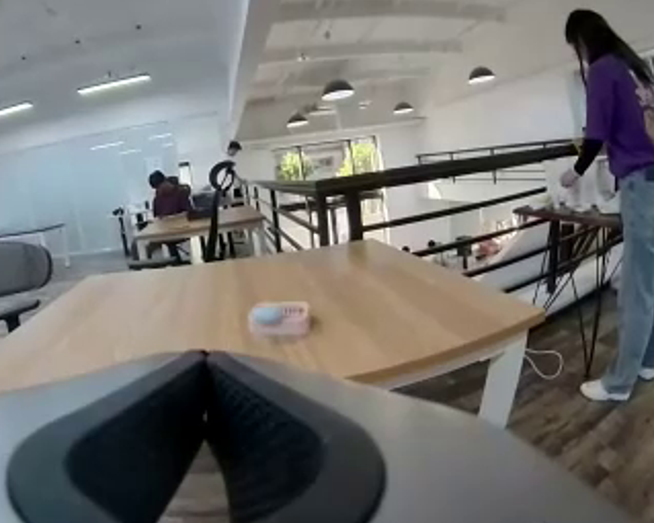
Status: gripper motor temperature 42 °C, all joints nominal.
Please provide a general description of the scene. The photo shows a bright indoor workspace with wooden-topped tables, office chairs and a dark railing, with the dark jaws of a gripper in the foreground. A small pink item with a light blue part rests on the nearest table. One person stands at a table on the right, and other people are visible in the background.
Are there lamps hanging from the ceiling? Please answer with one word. Yes
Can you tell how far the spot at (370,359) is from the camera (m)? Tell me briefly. 0.5 m.
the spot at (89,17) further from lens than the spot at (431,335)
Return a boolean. true
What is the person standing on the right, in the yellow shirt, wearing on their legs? The person's shirt is purple rather than yellow, and they are wearing blue jeans.
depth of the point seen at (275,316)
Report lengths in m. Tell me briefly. I'd say 0.6 m.
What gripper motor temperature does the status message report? The reported gripper motor temperature is 42 °C.
